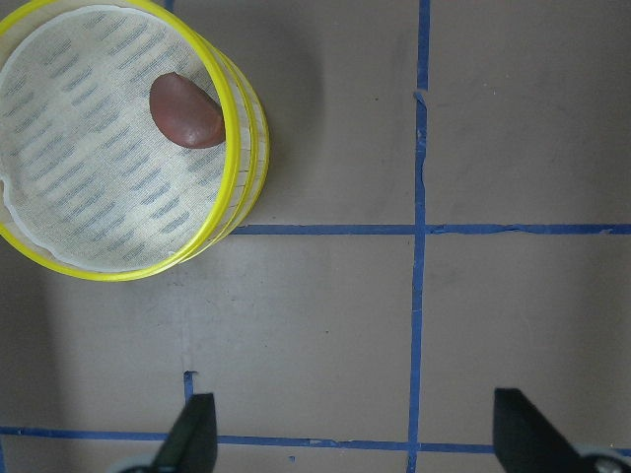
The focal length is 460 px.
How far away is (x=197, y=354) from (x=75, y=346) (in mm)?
140

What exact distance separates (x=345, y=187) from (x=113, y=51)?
0.232 meters

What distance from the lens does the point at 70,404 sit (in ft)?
1.708

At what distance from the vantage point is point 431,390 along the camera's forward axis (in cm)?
48.2

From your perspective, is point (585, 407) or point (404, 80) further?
point (585, 407)

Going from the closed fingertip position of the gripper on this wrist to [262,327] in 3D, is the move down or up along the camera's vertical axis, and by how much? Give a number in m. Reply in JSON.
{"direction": "down", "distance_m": 0.040}

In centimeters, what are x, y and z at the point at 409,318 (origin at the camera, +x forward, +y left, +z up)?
(47.1, -9.1, -8.8)

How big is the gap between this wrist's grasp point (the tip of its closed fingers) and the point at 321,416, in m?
0.365

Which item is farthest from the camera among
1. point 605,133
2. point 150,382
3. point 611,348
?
point 150,382

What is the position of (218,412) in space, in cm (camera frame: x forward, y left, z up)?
(50.6, 11.5, -19.9)

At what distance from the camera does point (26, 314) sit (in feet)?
1.660

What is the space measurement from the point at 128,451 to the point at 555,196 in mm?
540

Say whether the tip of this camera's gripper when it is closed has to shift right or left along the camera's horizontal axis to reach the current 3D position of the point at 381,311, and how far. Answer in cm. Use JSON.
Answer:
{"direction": "right", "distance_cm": 5.1}

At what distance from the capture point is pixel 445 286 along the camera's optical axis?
462 millimetres

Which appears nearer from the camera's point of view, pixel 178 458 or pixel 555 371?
pixel 178 458

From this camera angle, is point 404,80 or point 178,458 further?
point 404,80

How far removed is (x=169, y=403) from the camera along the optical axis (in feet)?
1.672

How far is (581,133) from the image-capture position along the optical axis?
427 mm

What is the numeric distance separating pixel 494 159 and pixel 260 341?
30.1 centimetres

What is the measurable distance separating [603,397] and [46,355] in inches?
23.81

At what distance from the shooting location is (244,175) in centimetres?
36.8

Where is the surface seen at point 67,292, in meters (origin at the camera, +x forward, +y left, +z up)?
(0.497, 0.278, -0.064)

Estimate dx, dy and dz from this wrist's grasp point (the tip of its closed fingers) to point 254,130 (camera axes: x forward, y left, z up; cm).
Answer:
(22.9, 6.8, 14.8)

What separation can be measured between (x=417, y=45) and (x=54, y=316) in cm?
47.6

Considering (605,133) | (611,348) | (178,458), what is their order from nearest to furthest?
(178,458)
(605,133)
(611,348)

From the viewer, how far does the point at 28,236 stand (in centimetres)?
38.0

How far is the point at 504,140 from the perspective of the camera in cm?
43.4
